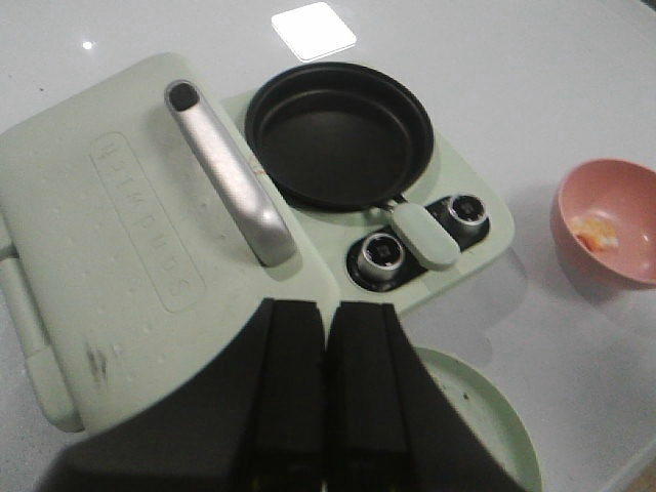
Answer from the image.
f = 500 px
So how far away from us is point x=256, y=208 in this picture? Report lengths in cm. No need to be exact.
29 centimeters
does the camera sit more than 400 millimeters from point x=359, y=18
Yes
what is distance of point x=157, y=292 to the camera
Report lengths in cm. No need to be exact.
31 centimeters
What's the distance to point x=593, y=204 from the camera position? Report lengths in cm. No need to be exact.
50 centimeters
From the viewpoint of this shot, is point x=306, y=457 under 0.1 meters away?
Yes
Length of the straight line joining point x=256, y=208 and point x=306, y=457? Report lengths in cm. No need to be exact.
22 centimeters
